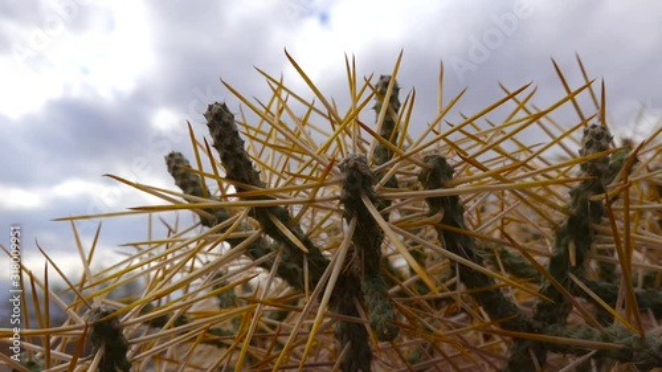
**Edge to edge, how wide is the green cactus stem segment located at (472,253)? Give it in centimeters. Round it.**
1 cm

**So how far away from us is the green cactus stem segment located at (472,253) in this picture? Give it in centimeters. Round it.**
34 cm

**What size is the green cactus stem segment located at (472,253) along its longest edge? Give it in centimeters. Round it.**
9 cm

